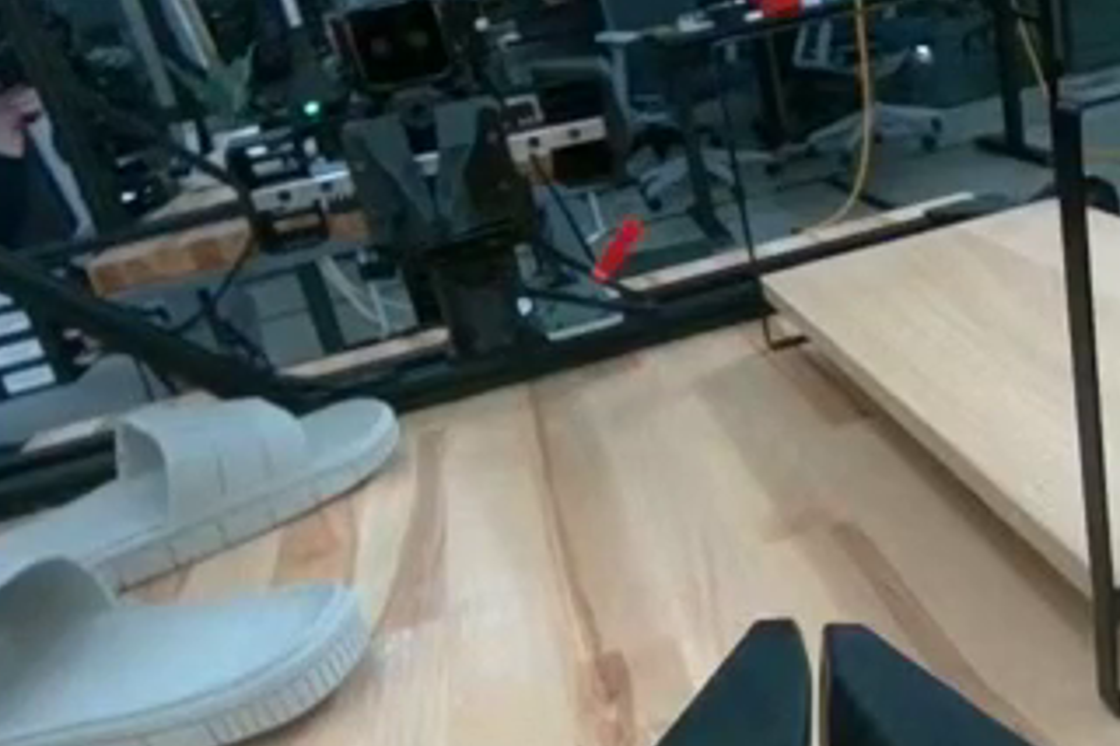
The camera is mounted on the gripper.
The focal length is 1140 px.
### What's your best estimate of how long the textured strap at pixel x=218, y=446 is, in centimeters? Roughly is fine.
10 centimeters end to end.

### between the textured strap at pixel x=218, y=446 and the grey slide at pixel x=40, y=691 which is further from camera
It's the textured strap.

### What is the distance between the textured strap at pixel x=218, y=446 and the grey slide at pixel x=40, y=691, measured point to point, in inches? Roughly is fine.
Approximately 7 inches.

